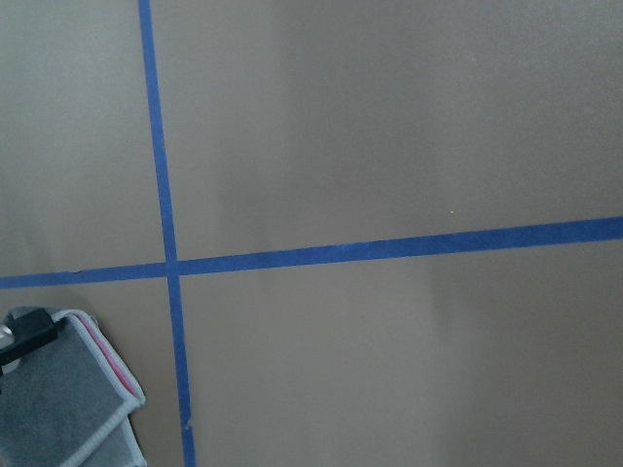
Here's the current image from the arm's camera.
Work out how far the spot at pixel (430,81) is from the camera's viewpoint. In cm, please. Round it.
23

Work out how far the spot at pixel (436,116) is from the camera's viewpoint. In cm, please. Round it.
23

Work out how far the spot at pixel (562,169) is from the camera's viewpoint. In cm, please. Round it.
21

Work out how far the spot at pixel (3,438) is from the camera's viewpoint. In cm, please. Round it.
34

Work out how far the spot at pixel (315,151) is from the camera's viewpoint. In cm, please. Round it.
26

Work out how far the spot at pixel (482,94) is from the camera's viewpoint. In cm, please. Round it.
22

